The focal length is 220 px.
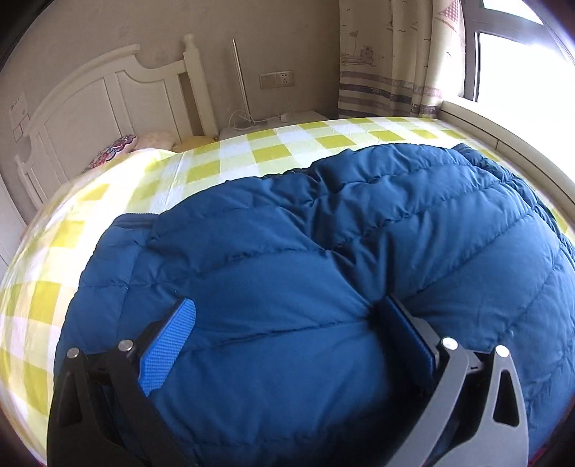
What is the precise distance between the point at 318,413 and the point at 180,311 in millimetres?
80

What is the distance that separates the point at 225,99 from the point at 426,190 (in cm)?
110.2

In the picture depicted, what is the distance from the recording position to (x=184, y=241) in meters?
0.140

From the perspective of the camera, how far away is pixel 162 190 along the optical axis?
310 millimetres

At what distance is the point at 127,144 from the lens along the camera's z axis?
0.711 meters

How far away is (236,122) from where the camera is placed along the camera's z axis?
3.314 ft

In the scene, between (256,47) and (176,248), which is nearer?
(176,248)

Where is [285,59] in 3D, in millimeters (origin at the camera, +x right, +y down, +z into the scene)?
(-7, -883, 846)

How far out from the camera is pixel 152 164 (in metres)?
0.395

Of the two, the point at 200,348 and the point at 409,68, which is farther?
the point at 409,68

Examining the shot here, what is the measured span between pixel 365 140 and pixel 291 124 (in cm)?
64.9

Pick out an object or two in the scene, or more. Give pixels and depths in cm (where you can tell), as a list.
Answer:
- window (521, 64)
- bed (287, 139): 38.2 cm

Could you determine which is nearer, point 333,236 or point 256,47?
point 333,236

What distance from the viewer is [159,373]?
67 mm

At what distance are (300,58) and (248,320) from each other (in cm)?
121.0

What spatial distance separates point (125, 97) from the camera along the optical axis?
71.6cm

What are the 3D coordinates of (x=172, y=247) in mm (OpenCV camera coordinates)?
(-79, 7, 139)

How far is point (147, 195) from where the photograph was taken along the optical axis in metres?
0.309
